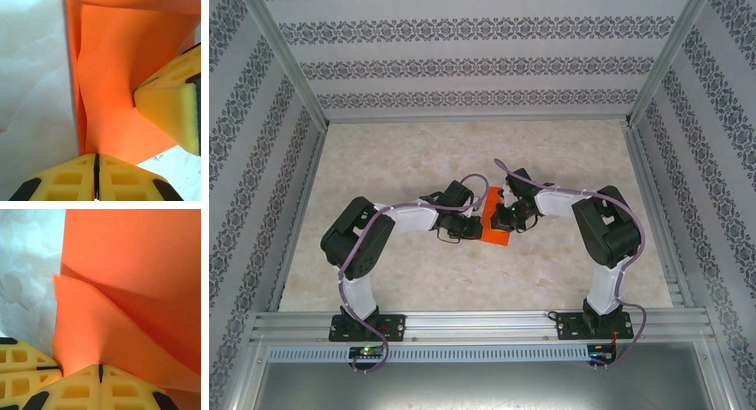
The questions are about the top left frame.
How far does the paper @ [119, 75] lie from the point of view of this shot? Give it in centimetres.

Around 9.2 cm.

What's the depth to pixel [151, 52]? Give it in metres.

0.100 m.

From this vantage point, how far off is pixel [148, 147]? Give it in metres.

It's 0.116 m away.

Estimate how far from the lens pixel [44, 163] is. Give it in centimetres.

I'd say 7.9 cm.

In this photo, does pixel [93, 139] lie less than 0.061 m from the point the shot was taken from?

no

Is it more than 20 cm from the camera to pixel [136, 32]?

no

